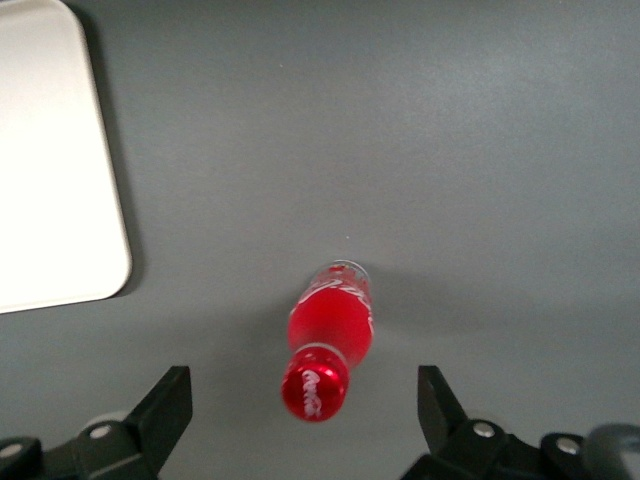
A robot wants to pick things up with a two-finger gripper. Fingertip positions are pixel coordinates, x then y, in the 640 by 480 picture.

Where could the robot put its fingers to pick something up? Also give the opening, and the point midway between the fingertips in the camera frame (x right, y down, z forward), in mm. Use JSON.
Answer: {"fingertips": [[264, 326], [381, 378]], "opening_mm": 58, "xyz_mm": [-1, 51, 175]}

